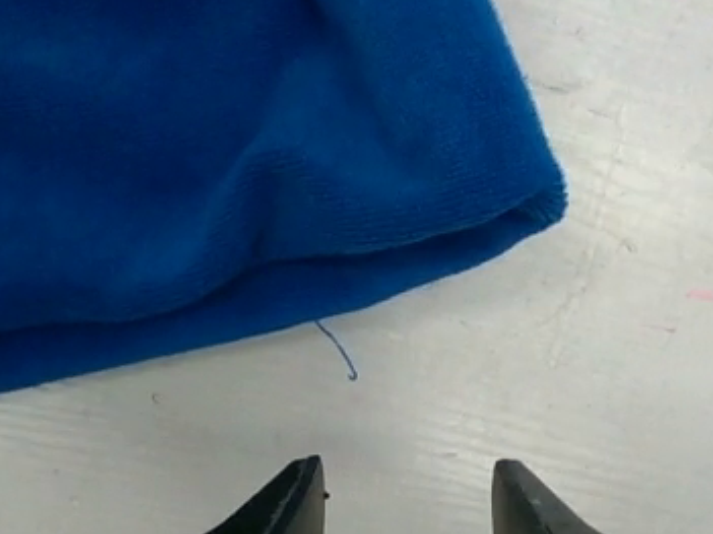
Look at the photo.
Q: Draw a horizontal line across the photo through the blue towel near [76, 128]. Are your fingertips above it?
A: No.
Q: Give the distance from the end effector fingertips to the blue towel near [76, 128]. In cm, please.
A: The fingertips are 10.9 centimetres from the blue towel.
